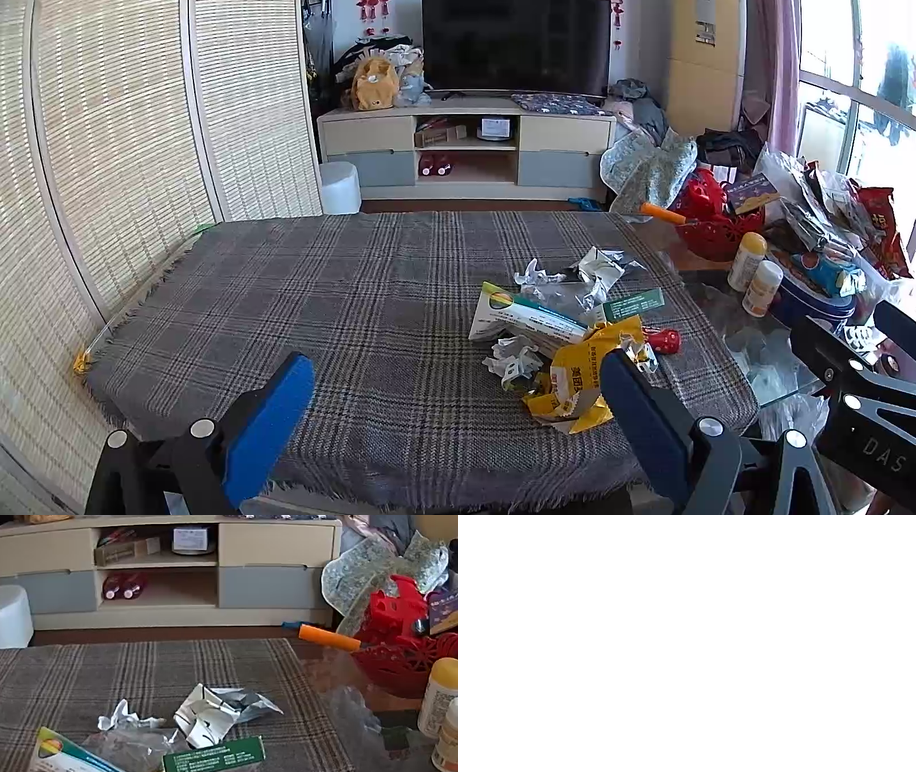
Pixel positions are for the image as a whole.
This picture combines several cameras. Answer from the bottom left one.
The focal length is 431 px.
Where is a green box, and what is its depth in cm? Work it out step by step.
Position in the image: (214, 757)
Edges: (162, 770), (264, 748)
Size in pixels = √((264 - 162)² + (770 - 748)²) = 104 px
True size ≈ 9.7 cm
Depth = focal length · true size / size in pixels = 431 · 9.7 / 104 = 40.2 cm
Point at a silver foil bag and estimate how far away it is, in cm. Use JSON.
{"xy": [216, 707], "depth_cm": 48.1}
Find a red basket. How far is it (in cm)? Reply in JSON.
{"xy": [412, 637], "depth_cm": 55.0}
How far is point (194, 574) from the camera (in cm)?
195.7
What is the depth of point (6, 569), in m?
1.572
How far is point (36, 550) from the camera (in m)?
1.552
